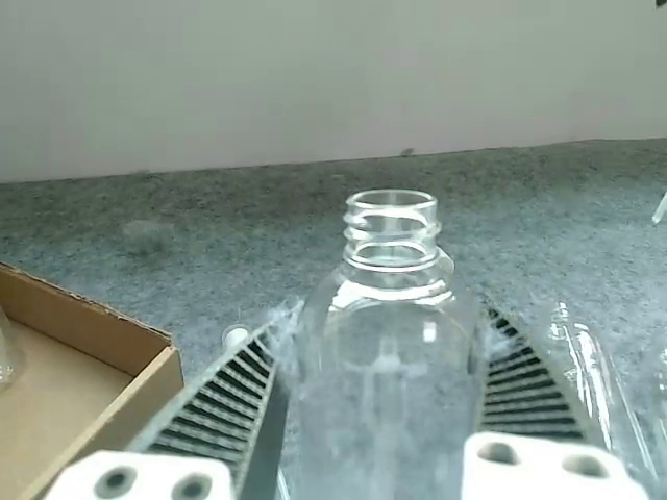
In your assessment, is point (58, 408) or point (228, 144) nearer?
point (58, 408)

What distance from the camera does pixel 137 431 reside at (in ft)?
0.689

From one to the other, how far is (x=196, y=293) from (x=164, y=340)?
0.304ft

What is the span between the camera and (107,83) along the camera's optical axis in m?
0.391

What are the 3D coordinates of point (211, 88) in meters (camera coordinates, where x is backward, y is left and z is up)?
(-0.412, 0.106, 0.141)

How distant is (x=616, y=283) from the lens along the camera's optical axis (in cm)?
34.1

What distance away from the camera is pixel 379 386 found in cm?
10.9

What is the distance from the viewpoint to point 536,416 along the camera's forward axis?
8.9 centimetres

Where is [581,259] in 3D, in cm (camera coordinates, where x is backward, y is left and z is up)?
(-36.3, -19.1, -0.8)

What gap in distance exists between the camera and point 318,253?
0.353 metres

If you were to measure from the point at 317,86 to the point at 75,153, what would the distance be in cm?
22.3

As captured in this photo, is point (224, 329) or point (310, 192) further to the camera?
point (310, 192)

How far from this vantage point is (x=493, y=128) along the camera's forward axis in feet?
1.662

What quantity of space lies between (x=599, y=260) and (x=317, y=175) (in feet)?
0.818

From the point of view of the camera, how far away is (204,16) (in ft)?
1.240

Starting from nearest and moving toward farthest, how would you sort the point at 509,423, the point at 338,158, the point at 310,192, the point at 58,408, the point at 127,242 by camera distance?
the point at 509,423
the point at 58,408
the point at 127,242
the point at 310,192
the point at 338,158

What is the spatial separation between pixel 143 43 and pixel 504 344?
38.1 centimetres

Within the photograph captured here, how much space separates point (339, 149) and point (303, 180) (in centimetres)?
6.2

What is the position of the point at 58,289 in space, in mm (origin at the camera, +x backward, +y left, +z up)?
(-249, 145, -21)

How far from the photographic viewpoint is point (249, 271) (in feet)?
1.090

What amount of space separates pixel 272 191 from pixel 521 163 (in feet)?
0.846

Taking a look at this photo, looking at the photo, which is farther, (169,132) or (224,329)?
(169,132)

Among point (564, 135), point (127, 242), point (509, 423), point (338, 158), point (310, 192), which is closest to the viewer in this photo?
point (509, 423)
